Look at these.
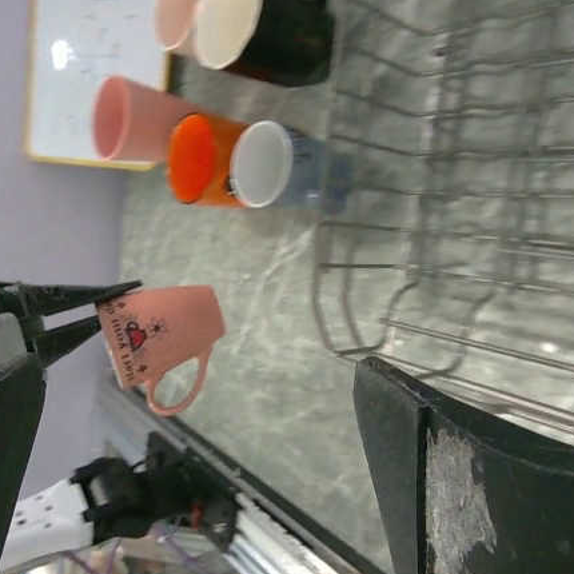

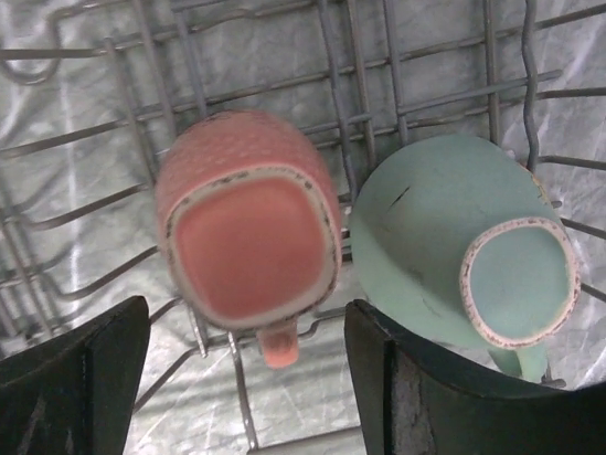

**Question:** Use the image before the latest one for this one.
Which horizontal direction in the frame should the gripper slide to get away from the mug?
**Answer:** right

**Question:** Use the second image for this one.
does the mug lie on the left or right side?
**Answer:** right

